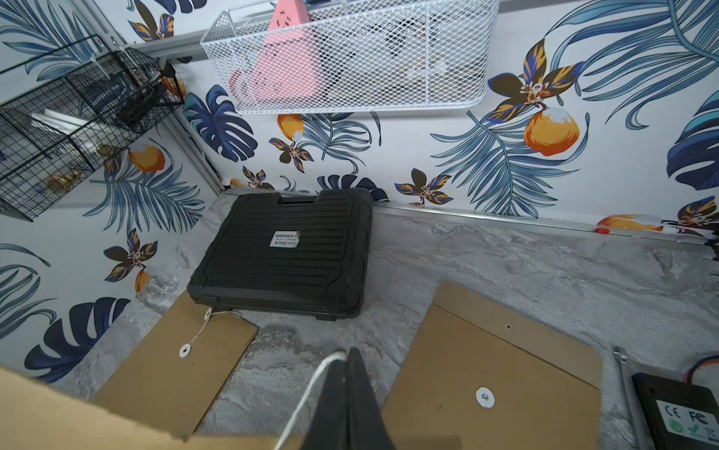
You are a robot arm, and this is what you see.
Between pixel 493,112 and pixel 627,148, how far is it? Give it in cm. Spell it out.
twenty-one centimetres
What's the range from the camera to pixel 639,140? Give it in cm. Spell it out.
forty centimetres
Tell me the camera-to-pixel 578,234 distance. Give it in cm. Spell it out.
fifty-one centimetres
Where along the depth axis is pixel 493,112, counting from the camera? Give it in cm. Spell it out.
forty-four centimetres
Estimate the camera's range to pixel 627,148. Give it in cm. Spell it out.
forty-one centimetres
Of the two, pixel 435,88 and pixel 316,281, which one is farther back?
pixel 316,281
